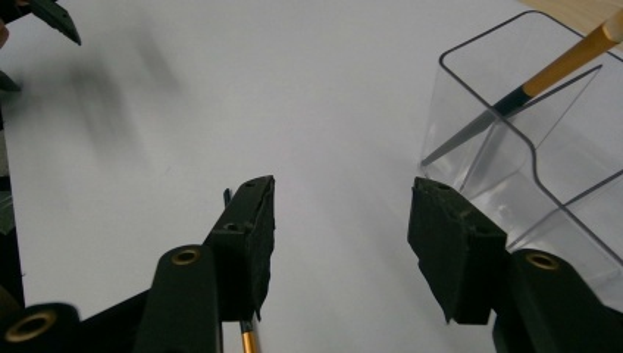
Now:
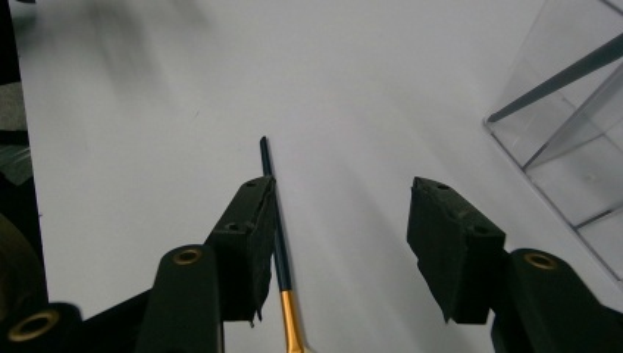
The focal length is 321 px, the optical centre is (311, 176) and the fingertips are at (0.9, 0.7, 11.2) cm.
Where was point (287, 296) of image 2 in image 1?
[247, 337]
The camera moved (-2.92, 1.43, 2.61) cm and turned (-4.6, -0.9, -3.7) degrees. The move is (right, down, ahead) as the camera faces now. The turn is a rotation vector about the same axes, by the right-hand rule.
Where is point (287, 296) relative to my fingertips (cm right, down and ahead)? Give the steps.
Same point in image 1: (247, 337)
Lens distortion: small
Corrected for the turn = (247, 337) rotated by (4.6, 0.9, 3.7) degrees = (245, 301)
Disparity in x = 245 - 287 = -42 px
Pixels from centre = 245 - 311 = -66 px
Depth = (focal length × move right - pixels from centre × move ahead) / disparity = (321 × (-2.92) - (-66) × 2.61) / (-42) = (-937.32 - (-172.26)) / (-42) = -765.06 / (-42) = 18.2 cm
Right of the camera = (x - centre x) × depth / focal length = (287 - 311) × 18.2 / 321 = -1.4 cm
Down from the camera = (y - centre y) × depth / focal length = (296 - 176) × 18.2 / 321 = 6.8 cm
Offset = (right, down, depth) - fingertips = (-1.4, 6.8, 18.2) - (0.9, 0.7, 11.2) = (-2.3, 6.1, 7.0) cm
Between the fingers? no
